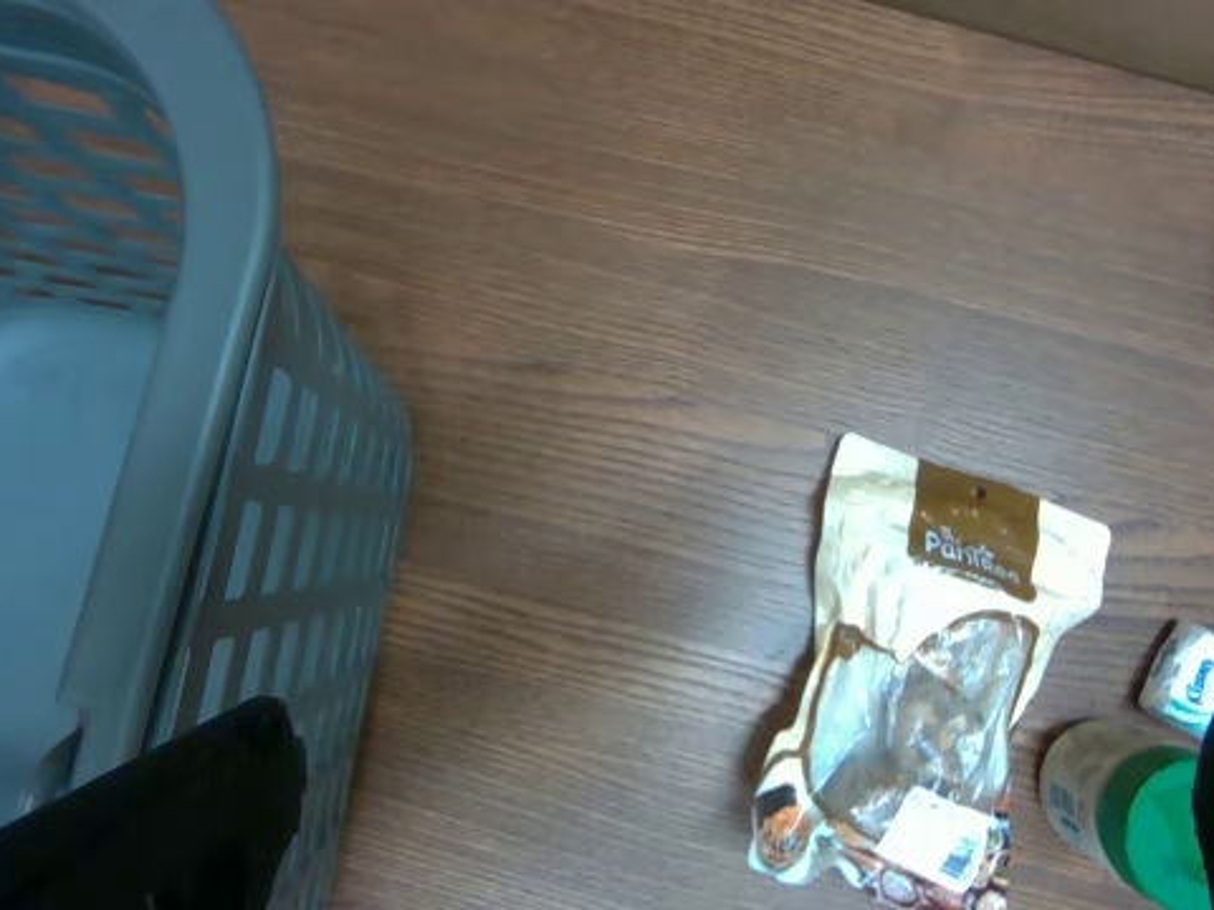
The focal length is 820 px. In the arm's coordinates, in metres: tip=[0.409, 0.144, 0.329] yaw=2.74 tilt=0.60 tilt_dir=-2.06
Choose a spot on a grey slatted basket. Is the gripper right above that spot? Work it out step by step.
Grey slatted basket: pixel (69, 456)
Going straight down, the gripper lands at: (663, 616)
Gap right in the picture: about -0.295 m
Gap up in the picture: about 0.076 m
Picture right, in the arm's axes = (cos(yaw), sin(yaw)) = (cos(2.74), sin(2.74)) = (-0.920, 0.391)
Picture up, in the arm's axes = (-sin(yaw), cos(yaw)) = (-0.391, -0.920)
Move = gap right * picture right + gap up * picture up = -0.295 * (-0.920, 0.391) + 0.076 * (-0.391, -0.920) = (0.242, -0.185) m
Target = tip + move = (0.409, 0.144) + (0.242, -0.185) = (0.651, -0.041) m
Distance to move = sqrt(0.242^2 + (-0.185)^2) = 0.305 m
Lined up (within 0.02 m)? 0.305 >= 0.02, so no
